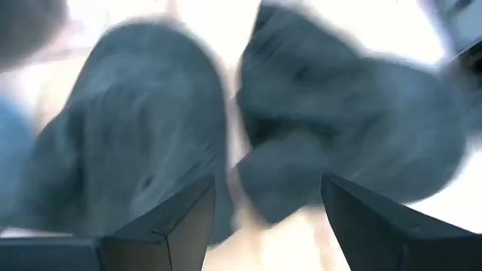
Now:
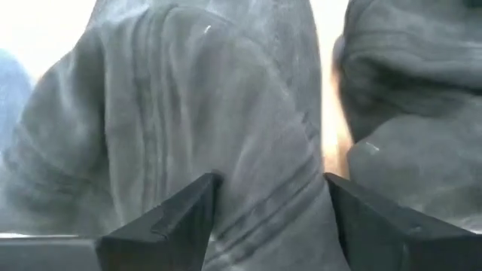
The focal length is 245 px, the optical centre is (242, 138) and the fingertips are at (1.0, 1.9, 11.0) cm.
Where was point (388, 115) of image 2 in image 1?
[264, 139]
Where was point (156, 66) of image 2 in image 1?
[115, 117]
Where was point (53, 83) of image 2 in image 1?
[53, 133]
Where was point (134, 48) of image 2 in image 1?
[103, 109]
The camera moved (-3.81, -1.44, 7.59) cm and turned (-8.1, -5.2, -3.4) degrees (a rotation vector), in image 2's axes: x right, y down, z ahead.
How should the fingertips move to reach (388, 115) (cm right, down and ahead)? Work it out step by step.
Same point in image 1: (264, 139)
Lens distortion: small
Corrected for the turn = (264, 139) rotated by (8.1, 5.2, 3.4) degrees = (288, 106)
Parallax in x = 288 − 388 = -100 px
Pixels from centre = 288 − 242 = 46 px
Depth = (focal length × move right − pixels from centre × move ahead) ÷ parallax = (245 × (-3.81) − 46 × 7.59) ÷ (-100) = (-933.45 − 349.14) ÷ (-100) = -1282.59 ÷ (-100) = 12.8 cm
Right of the camera = (x − centre x) × depth ÷ focal length = (388 − 242) × 12.8 ÷ 245 = 7.6 cm
Down from the camera = (y − centre y) × depth ÷ focal length = (115 − 138) × 12.8 ÷ 245 = -1.2 cm
From the fingertips = (right, down, depth) − fingertips = (7.6, -1.2, 12.8) − (1.0, 1.9, 11.0) = (6.6, -3.1, 1.8) cm
Would closing now pinch that exact spot? no
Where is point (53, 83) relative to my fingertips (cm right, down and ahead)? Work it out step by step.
Same point in image 1: (53, 133)
Lens distortion: small, but the shift is too small to rely on once the turn is undone
Depth ≈ 11.4 cm
Right of the camera = (x − centre x) × depth ÷ focal length = (53 − 242) × 11.4 ÷ 245 = -8.8 cm
Down from the camera = (y − centre y) × depth ÷ focal length = (83 − 138) × 11.4 ÷ 245 = -2.6 cm
From the fingertips = (right, down, depth) − fingertips = (-8.8, -2.6, 11.4) − (1.0, 1.9, 11.0) = (-9.8, -4.5, 0.4) cm
Would closing now pinch that exact spot? no
